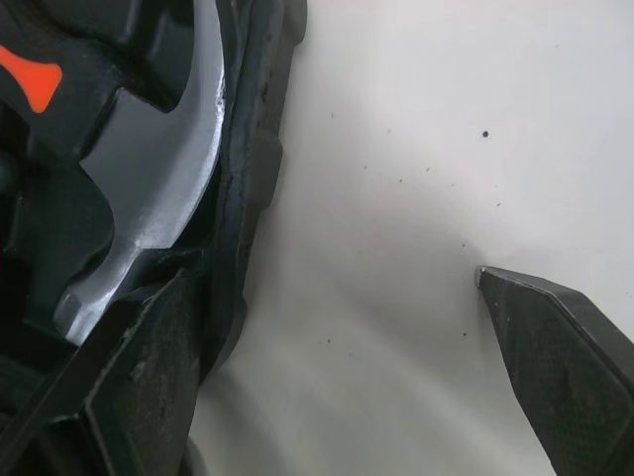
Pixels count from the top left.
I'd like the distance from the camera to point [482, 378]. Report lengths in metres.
Its depth is about 0.102 metres.
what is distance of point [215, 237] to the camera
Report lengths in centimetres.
The depth is 8.9 centimetres.
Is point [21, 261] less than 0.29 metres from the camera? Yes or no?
Yes
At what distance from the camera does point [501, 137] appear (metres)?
I'd say 0.102 metres.
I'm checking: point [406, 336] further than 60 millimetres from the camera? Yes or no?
Yes
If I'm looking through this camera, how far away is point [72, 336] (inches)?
Point [72, 336] sits about 3.7 inches away.
